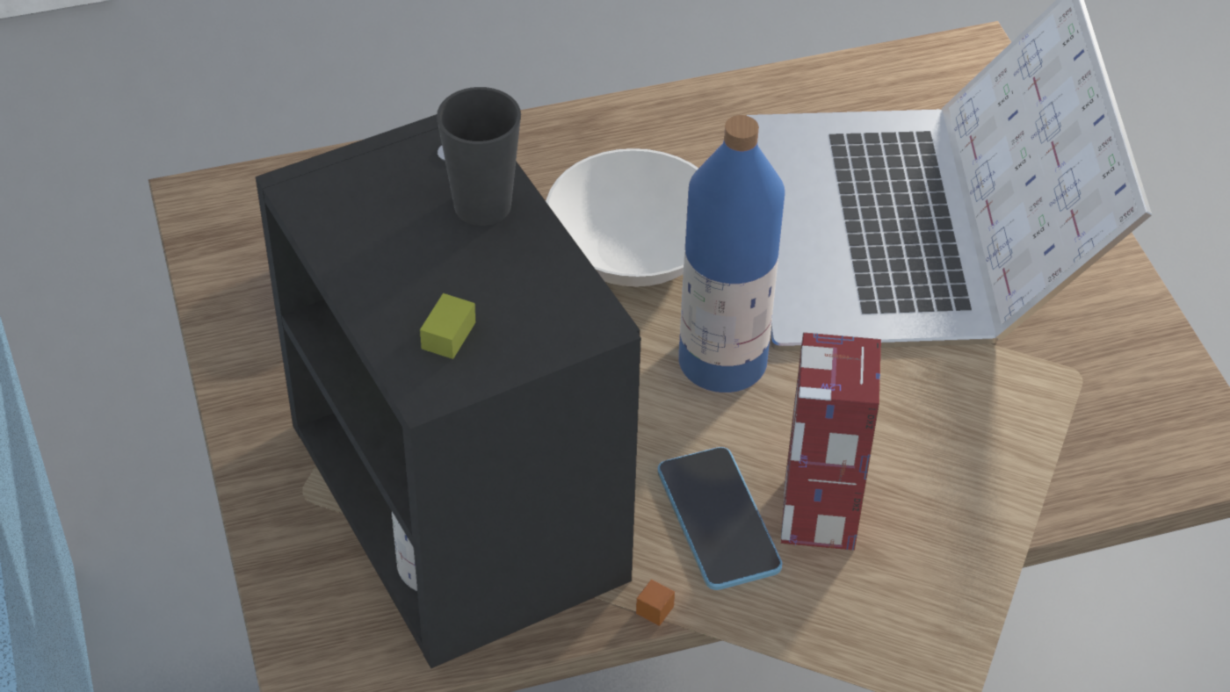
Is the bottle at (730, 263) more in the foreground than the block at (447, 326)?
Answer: No.
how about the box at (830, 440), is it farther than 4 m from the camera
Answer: No.
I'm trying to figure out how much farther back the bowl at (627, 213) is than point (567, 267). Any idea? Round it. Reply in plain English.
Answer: Along the optical axis, the bowl at (627, 213) lies beyond point (567, 267) by 0.5 m.
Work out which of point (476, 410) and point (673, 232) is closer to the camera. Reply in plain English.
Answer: Comparing point (476, 410) and point (673, 232), the smaller distance from the camera belongs to point (476, 410).
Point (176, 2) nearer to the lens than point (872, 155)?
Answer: No.
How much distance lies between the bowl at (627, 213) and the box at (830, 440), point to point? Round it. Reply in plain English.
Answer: The straight-line distance between the bowl at (627, 213) and the box at (830, 440) is 0.5 m.
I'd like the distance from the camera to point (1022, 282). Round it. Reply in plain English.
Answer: From the viewpoint of this photo, point (1022, 282) is 2.1 m away.
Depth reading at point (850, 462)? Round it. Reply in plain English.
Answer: The camera sees point (850, 462) at a depth of 1.9 m.
